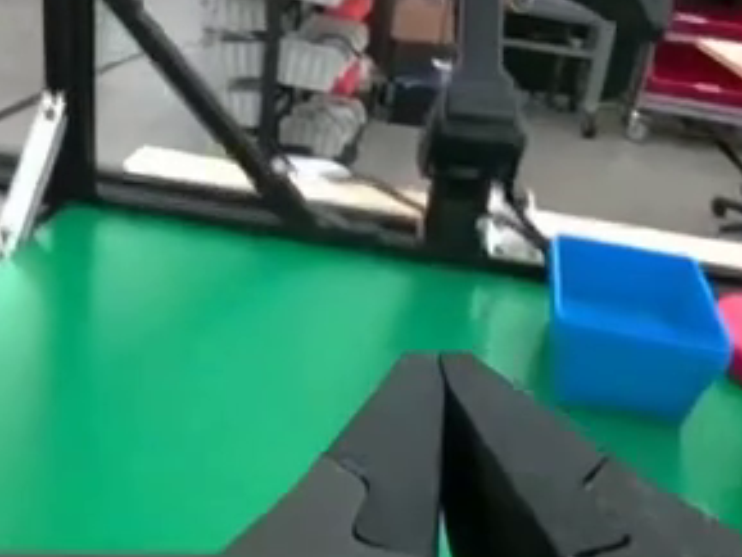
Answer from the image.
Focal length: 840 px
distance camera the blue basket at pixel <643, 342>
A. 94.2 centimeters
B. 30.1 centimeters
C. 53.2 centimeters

C

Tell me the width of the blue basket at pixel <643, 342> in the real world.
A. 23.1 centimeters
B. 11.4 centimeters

B

